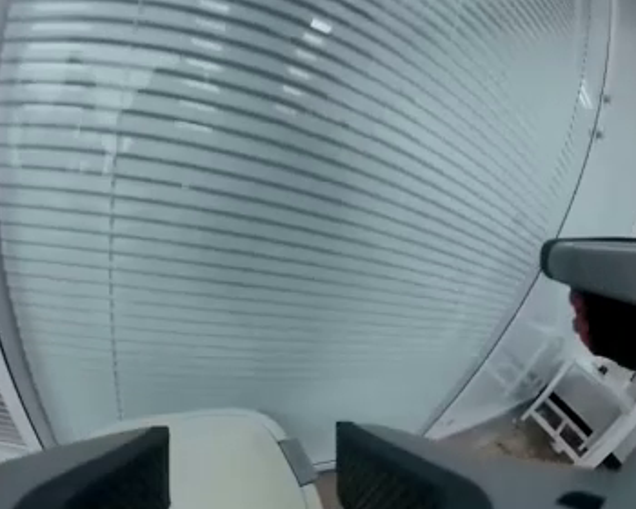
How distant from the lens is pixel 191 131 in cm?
25.8

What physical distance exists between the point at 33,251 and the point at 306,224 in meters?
0.339

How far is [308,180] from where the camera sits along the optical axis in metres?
0.334

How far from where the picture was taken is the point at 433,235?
18.29 inches

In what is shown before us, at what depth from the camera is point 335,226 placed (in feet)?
1.233

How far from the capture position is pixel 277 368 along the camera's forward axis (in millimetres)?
440

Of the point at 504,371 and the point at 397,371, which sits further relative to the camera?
the point at 504,371

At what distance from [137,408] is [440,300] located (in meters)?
0.611

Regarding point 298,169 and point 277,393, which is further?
point 277,393

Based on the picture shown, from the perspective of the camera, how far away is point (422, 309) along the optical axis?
54.2cm

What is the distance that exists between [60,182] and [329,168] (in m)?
0.307

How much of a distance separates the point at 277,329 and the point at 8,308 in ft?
1.260

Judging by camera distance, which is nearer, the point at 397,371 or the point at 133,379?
the point at 133,379

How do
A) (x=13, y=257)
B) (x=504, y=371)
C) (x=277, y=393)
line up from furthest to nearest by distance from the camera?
1. (x=504, y=371)
2. (x=277, y=393)
3. (x=13, y=257)

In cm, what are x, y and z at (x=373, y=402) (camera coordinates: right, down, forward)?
(15.2, 36.4, 63.5)

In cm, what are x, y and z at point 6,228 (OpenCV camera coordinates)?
(-34.1, -4.7, 18.9)

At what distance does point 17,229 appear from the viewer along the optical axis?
0.197 m

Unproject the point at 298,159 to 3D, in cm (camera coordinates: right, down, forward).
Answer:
(-2.0, -11.2, 31.9)

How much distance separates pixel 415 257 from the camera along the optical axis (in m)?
0.467

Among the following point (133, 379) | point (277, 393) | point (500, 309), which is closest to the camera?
point (133, 379)

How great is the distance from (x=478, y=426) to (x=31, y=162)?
1.716 m

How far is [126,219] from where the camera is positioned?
0.843ft

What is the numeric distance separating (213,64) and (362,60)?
0.168m
